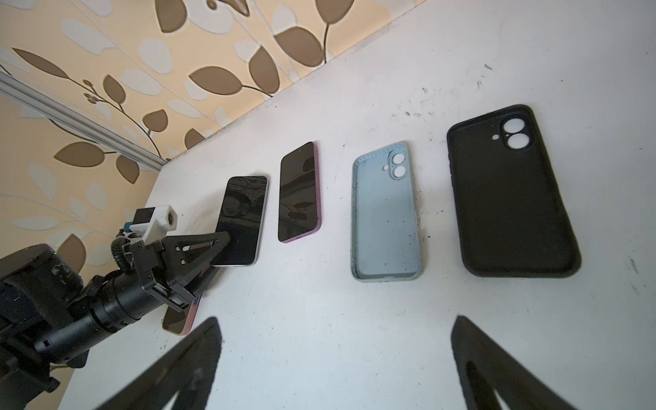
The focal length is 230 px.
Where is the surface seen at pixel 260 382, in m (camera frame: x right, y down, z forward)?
(-0.086, 0.192, 0.259)

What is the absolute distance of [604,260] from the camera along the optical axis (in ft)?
0.521

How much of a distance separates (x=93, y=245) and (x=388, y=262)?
82.4cm

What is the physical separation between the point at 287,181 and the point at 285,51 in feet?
0.979

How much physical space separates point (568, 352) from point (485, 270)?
63mm

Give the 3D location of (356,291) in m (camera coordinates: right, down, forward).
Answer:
(0.022, 0.090, 0.243)

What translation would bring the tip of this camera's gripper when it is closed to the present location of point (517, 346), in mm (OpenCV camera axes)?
(130, 48, 70)

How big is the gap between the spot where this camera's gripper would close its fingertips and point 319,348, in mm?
173

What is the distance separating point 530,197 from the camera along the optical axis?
0.192 metres

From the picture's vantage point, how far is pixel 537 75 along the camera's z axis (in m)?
0.235

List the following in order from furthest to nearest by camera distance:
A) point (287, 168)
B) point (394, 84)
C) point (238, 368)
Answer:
point (287, 168) → point (394, 84) → point (238, 368)

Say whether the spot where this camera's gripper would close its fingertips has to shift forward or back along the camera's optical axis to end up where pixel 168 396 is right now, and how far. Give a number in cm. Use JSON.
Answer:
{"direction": "back", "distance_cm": 2.4}

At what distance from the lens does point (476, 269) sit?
0.192 metres

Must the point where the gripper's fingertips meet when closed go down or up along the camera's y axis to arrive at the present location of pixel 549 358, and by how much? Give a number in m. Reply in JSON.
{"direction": "down", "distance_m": 0.050}

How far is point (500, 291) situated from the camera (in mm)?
182

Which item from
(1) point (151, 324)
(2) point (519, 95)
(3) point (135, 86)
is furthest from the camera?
(3) point (135, 86)

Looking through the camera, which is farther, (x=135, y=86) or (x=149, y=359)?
(x=135, y=86)

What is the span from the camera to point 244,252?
1.144 feet

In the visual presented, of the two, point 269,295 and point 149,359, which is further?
point 149,359

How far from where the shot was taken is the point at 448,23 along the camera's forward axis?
33.5 centimetres

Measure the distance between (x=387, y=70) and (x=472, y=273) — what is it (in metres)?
0.302

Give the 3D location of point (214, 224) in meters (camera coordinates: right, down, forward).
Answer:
(-0.236, 0.045, 0.444)

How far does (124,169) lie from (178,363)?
91.6 centimetres

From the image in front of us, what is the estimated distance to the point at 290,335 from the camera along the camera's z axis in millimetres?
262

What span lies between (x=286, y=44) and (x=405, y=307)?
0.505 metres

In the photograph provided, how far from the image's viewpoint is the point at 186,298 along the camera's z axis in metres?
0.309
